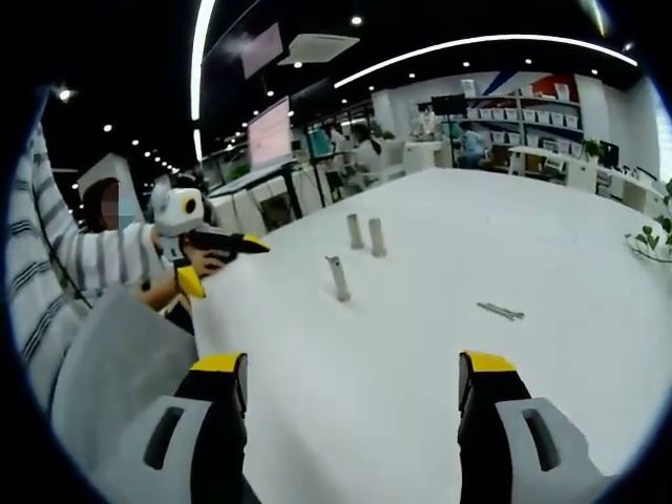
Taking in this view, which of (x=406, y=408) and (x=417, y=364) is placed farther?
(x=417, y=364)

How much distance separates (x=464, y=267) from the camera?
0.299m

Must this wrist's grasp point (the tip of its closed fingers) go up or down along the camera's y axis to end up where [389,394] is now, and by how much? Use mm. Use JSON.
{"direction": "down", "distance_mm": 60}

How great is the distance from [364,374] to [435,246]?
26.0 cm

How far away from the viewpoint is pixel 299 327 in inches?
10.51

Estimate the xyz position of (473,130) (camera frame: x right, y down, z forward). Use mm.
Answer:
(2896, -2892, 3904)

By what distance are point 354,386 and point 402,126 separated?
6198 millimetres

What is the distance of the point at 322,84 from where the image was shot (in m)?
1.475

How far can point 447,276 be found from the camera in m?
0.291

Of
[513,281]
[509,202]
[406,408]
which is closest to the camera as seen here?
[406,408]

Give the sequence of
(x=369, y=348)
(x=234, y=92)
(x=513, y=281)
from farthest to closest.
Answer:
(x=234, y=92), (x=513, y=281), (x=369, y=348)

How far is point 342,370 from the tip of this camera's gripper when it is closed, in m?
0.091

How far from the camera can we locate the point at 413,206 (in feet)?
1.868

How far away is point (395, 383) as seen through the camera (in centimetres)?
17.5

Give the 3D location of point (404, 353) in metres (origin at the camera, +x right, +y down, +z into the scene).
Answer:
(0.058, 0.097, 0.203)

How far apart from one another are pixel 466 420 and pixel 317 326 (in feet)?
0.675

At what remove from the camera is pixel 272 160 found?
2.441 ft

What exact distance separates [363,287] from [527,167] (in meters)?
4.953

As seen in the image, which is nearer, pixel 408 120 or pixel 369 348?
pixel 369 348

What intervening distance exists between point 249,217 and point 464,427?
2.122m

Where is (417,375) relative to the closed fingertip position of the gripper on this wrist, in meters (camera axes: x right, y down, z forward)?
(0.061, 0.048, 0.052)

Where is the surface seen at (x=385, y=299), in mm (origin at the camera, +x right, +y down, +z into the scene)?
(51, 56, 281)

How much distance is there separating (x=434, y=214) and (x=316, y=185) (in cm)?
174.7

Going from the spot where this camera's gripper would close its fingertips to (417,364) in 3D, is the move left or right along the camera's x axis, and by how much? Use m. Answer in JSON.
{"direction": "right", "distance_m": 0.063}

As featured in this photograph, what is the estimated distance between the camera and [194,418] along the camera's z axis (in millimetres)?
64

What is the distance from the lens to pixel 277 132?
68.2 centimetres

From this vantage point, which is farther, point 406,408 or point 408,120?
point 408,120
